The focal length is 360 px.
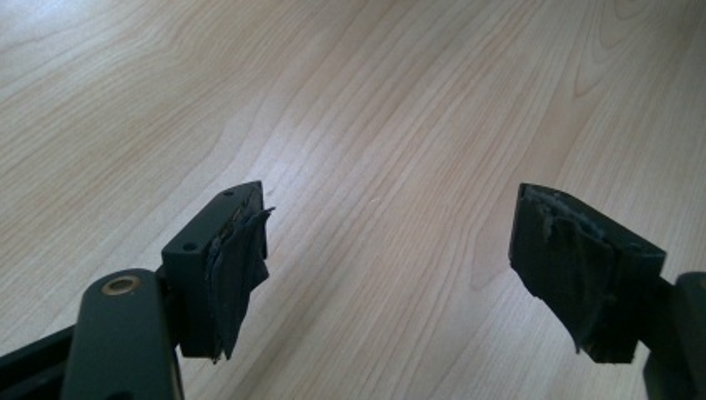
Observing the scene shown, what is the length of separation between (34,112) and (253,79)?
0.090 meters

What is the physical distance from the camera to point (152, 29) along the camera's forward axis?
0.169m

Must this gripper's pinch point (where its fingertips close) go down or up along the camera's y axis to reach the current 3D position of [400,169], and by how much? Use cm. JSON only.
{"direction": "up", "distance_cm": 2.2}

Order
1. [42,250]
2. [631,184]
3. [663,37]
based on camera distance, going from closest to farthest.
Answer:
[42,250] < [631,184] < [663,37]

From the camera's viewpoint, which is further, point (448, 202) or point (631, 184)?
point (631, 184)

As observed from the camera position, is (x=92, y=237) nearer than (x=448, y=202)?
Yes

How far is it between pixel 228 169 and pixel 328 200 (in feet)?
0.146

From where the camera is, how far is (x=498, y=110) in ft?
0.614

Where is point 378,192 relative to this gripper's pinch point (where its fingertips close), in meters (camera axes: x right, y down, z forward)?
(0.002, -0.011, 0.049)

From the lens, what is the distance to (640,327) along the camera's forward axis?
0.069 metres

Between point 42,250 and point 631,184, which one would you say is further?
point 631,184

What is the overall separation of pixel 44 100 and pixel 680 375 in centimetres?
21.4

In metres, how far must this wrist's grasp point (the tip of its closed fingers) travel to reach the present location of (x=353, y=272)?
0.043

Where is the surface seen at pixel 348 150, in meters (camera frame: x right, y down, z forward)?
(-0.002, -0.023, 0.166)

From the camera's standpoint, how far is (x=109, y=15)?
0.548ft

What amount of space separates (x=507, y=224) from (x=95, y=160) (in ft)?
0.591

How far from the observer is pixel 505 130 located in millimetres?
184

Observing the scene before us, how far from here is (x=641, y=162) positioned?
0.193m

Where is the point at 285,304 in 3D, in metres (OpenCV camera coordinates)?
(-0.026, 0.040, 0.141)

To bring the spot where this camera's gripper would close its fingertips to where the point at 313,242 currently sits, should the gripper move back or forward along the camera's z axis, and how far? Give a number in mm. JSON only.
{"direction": "forward", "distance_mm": 37}

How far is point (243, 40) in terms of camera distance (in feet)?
0.573

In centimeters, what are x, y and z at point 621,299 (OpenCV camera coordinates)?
(5.1, 1.9, 6.8)

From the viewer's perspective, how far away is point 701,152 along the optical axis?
0.203m

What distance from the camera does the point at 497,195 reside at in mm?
172

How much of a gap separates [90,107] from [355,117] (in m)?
0.114

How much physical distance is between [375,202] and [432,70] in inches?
3.16

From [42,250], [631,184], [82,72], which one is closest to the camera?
[42,250]
